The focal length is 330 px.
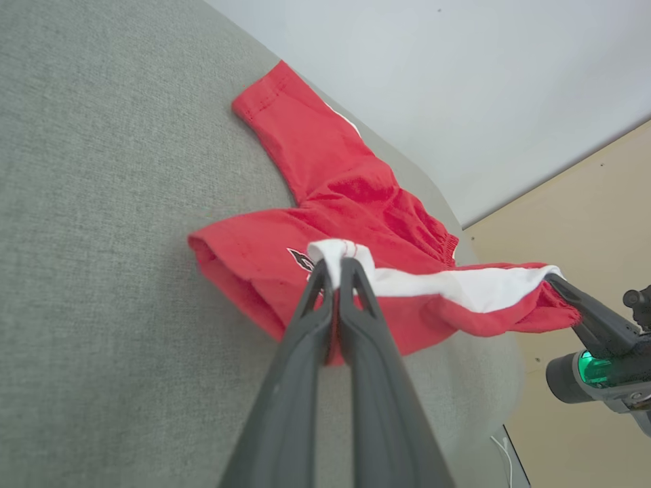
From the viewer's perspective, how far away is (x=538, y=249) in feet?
3.061

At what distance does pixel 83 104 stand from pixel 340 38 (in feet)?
1.598

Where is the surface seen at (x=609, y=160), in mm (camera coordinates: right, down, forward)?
(747, -219, 841)

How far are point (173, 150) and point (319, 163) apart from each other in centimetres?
13.6

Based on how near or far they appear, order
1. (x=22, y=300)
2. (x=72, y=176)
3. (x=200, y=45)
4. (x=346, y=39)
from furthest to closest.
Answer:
(x=346, y=39)
(x=200, y=45)
(x=72, y=176)
(x=22, y=300)

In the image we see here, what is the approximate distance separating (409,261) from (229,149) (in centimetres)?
17.8

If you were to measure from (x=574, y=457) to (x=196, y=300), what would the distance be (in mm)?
1109

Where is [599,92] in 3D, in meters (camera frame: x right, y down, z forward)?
(0.613, -0.341, 0.720)

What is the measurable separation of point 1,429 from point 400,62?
67.4cm

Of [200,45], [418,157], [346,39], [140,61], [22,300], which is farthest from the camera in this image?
[418,157]

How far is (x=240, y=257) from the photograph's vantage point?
0.166m

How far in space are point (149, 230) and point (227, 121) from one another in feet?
0.401

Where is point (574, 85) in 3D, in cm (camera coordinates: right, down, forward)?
(53.3, -34.0, 69.3)

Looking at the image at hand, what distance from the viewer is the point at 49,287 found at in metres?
0.125

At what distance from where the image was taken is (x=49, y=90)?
0.155 meters

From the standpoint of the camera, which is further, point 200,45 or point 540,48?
point 540,48

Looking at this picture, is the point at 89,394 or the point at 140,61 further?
the point at 140,61

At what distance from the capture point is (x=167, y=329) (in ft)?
0.503

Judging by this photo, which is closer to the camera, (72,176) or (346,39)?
(72,176)

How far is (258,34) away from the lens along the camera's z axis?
51.4cm

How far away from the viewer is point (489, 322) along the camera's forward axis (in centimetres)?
21.3

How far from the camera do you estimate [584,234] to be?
34.04 inches

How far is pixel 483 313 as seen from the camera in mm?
214
